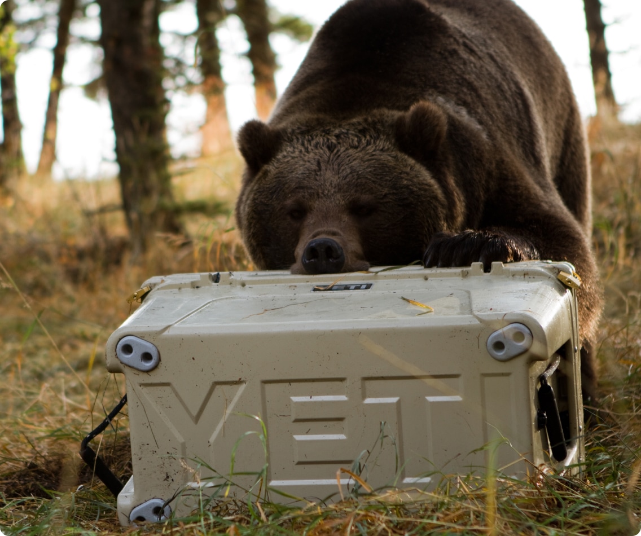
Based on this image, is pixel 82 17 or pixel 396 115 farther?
pixel 82 17

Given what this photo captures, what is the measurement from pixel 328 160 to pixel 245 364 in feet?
6.39

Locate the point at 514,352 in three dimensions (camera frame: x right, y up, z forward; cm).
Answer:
(50, -22, 200)

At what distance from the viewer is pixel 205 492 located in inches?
87.3

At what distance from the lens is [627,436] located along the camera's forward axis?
2838 millimetres

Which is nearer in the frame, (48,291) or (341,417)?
(341,417)

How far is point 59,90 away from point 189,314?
1578 cm

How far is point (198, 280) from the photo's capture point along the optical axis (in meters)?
2.64

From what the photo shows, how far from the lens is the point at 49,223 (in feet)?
28.9

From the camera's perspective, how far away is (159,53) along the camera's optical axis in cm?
801

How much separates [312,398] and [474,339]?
47cm

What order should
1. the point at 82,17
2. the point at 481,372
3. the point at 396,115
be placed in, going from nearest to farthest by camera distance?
1. the point at 481,372
2. the point at 396,115
3. the point at 82,17

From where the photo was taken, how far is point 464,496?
2.02 metres

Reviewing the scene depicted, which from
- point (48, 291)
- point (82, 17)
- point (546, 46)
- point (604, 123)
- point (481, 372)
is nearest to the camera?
point (481, 372)

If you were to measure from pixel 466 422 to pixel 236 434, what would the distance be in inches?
25.1

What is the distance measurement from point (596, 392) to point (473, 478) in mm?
1929

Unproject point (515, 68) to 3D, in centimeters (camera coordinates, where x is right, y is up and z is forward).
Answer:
(123, 126, 492)

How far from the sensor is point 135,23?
780 centimetres

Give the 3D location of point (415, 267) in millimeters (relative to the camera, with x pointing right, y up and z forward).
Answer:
(337, 3, 2779)

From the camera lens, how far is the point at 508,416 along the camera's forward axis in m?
2.04

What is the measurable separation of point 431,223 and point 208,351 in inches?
77.5

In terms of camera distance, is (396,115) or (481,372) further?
(396,115)

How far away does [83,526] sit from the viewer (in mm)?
2422
